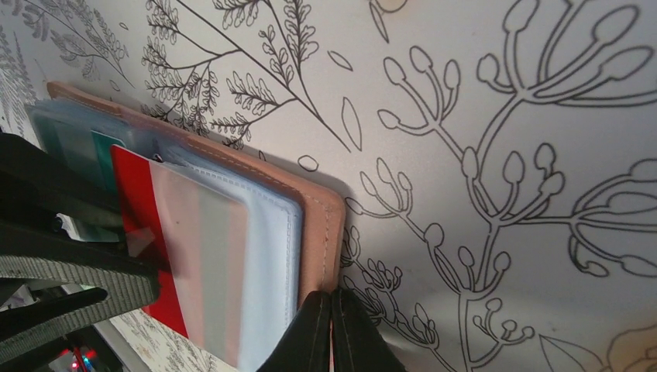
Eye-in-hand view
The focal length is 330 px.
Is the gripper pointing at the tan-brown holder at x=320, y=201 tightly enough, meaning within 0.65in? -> no
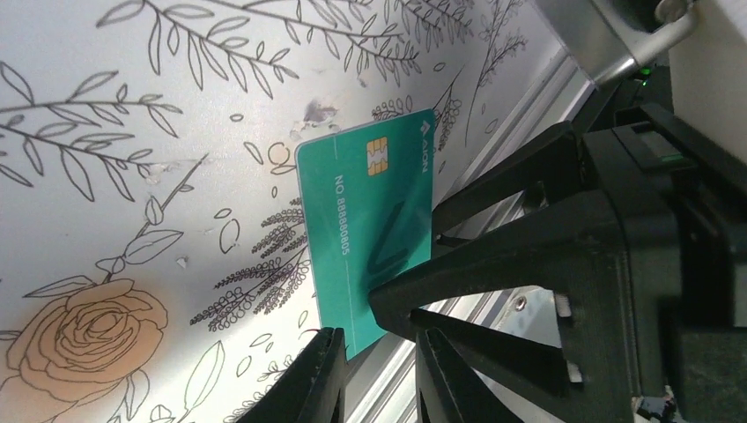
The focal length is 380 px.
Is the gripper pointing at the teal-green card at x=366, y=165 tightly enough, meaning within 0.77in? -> no
